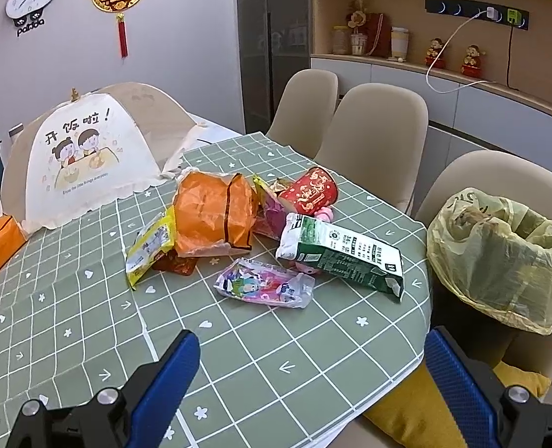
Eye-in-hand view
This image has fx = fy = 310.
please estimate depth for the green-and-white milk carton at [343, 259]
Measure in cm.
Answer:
34.5 centimetres
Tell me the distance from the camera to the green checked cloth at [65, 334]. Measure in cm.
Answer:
32.4 centimetres
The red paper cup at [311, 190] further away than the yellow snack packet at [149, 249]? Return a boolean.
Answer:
true
